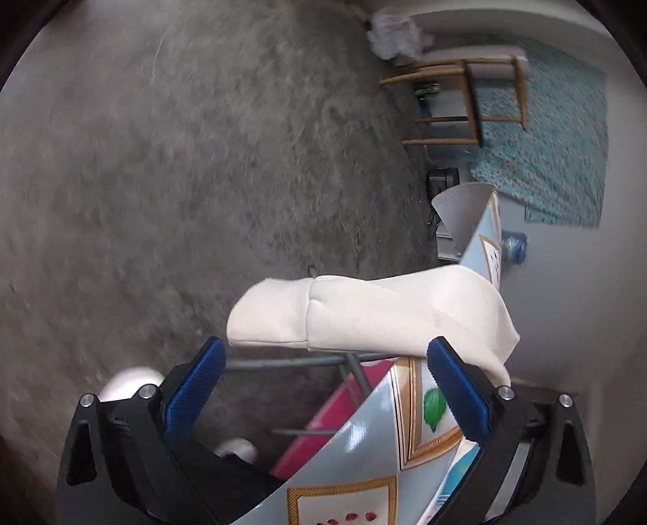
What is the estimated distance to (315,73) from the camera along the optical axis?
63.0 centimetres

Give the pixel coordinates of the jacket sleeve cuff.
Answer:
(267, 319)

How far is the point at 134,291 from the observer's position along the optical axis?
0.368 m

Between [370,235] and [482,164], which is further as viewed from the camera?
[482,164]

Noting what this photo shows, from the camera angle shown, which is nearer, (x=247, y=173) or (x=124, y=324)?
(x=124, y=324)

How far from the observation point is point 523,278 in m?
1.643

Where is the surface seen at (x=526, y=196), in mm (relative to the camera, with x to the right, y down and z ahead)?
(1496, -561, 1311)

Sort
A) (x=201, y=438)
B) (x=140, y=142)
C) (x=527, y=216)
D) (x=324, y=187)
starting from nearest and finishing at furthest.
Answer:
(x=140, y=142), (x=201, y=438), (x=324, y=187), (x=527, y=216)

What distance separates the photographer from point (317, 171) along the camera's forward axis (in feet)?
2.317

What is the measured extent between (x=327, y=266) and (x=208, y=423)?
0.588 metres

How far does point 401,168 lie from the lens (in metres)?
1.155

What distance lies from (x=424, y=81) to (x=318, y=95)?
1.081 metres

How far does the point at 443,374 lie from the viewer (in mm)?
96

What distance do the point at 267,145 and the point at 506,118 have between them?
1.595 meters

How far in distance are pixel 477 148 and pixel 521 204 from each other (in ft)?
1.902

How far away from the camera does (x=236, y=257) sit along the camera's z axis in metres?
0.545

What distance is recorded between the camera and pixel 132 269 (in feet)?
1.185

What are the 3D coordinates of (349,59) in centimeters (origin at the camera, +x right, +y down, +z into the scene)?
(10.4, -86.8, 73.1)
